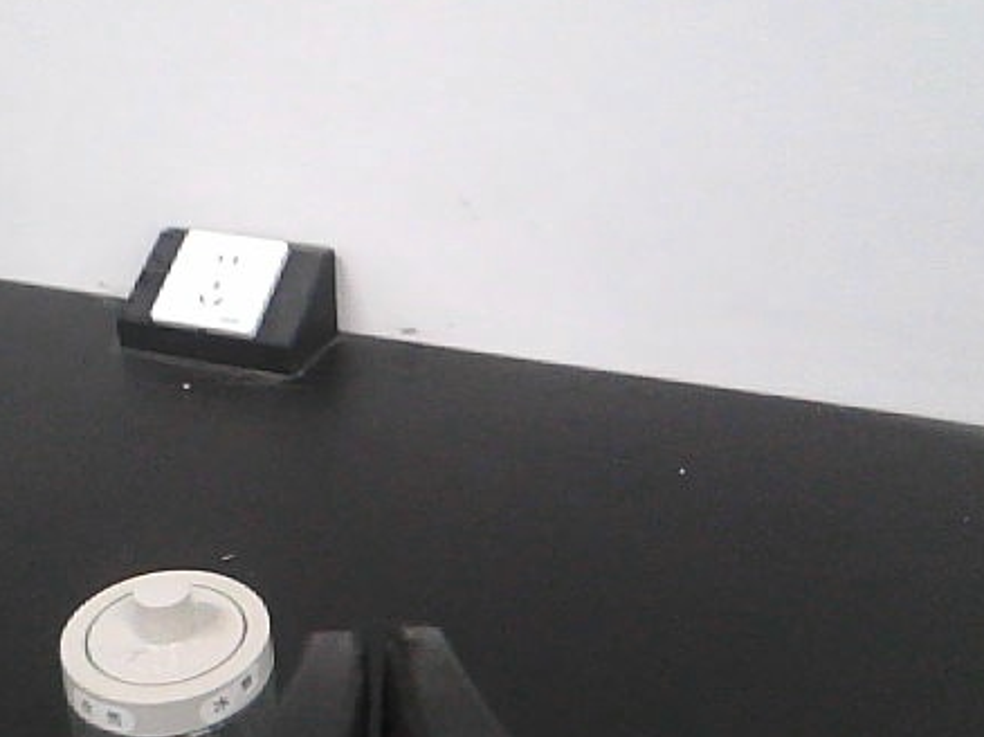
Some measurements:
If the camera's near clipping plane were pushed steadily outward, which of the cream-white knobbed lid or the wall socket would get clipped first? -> the cream-white knobbed lid
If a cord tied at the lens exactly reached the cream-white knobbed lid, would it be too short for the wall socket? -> yes
